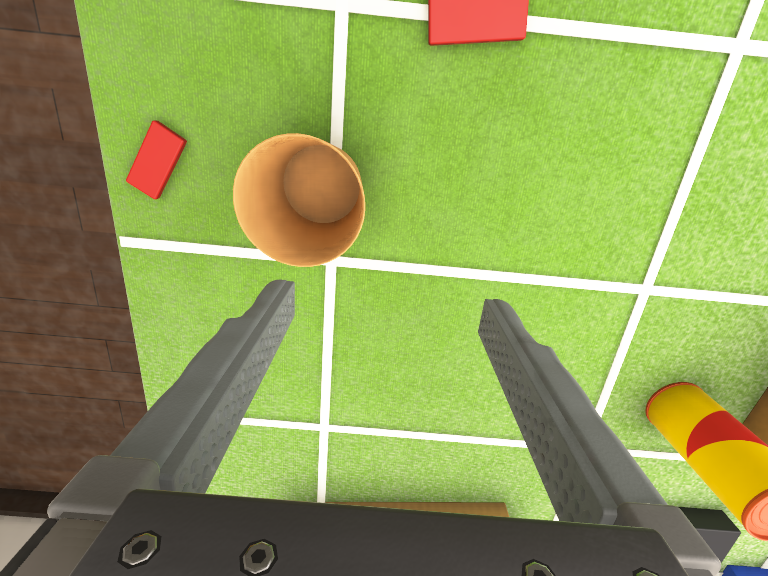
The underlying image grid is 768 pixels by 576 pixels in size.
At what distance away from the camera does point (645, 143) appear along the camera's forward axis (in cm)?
31.9

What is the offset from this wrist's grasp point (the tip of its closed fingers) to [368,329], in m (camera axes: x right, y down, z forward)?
(-0.018, 0.034, 0.222)

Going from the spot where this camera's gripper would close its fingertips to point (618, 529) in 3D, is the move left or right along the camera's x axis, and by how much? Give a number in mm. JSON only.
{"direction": "right", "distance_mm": 34}

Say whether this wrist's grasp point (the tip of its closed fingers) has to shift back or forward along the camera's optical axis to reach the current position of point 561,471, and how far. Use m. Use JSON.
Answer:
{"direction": "back", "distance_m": 0.078}

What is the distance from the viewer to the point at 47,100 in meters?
0.97

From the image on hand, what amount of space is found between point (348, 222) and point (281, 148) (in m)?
0.07

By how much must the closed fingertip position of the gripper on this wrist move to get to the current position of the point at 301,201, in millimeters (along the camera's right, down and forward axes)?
(-74, -84, 170)

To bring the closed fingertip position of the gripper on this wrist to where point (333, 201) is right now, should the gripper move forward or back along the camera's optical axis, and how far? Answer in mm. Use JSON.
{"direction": "forward", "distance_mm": 170}

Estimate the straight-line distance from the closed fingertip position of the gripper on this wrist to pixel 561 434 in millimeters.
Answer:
90

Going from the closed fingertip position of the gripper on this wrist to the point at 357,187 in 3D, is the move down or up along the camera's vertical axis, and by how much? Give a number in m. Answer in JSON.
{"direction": "up", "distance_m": 0.095}

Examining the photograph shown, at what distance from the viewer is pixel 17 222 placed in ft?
3.58

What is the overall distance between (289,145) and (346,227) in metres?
0.07

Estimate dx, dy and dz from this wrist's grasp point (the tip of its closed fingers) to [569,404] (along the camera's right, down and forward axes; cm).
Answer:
(4.7, 2.2, -6.6)

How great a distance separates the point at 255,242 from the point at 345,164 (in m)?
0.11

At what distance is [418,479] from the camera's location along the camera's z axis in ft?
1.54

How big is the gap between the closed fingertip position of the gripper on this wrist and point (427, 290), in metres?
0.21

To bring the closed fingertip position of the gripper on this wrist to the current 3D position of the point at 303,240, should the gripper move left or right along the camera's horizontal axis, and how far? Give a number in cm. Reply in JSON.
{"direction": "left", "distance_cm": 6.6}

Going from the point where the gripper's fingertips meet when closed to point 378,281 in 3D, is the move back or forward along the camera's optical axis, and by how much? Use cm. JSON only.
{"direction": "forward", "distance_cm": 20.2}

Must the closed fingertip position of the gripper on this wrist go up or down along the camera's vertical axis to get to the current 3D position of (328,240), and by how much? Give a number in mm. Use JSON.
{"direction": "up", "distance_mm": 46}

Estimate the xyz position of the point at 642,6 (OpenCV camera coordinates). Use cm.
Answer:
(19.0, -20.7, 28.3)
